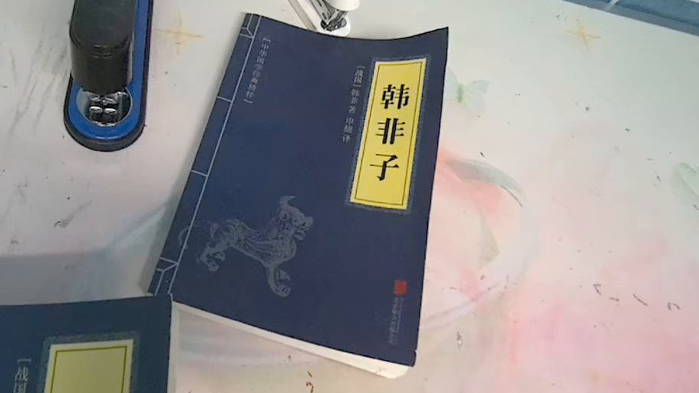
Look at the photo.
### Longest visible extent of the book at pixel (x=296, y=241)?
18.0 centimetres

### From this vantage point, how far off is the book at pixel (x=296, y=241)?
26.5 centimetres

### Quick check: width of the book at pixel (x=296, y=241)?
12.7 centimetres

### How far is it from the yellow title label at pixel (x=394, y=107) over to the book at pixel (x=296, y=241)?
9.5 centimetres

